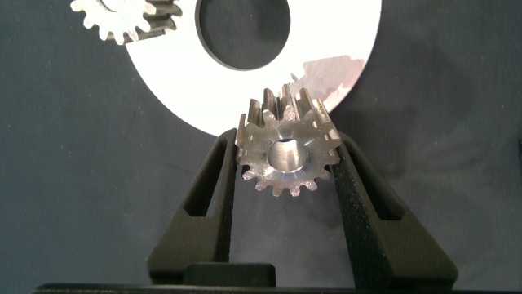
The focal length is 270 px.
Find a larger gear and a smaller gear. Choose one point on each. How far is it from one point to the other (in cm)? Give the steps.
Larger gear: pixel (287, 137), depth ≈ 9.8 cm
Smaller gear: pixel (131, 20), depth ≈ 11.0 cm
Difference across the image ≈ 8.1 cm
Depth difference = 11.0 − 9.8 = 1.2 cm
Distance = √(difference across the image² + depth difference²) = √(8.1² + 1.2²) = 8.2 cm
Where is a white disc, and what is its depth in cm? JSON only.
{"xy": [205, 91], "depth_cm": 15.8}
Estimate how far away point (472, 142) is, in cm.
16.2
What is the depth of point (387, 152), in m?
0.172
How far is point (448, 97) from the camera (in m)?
0.152
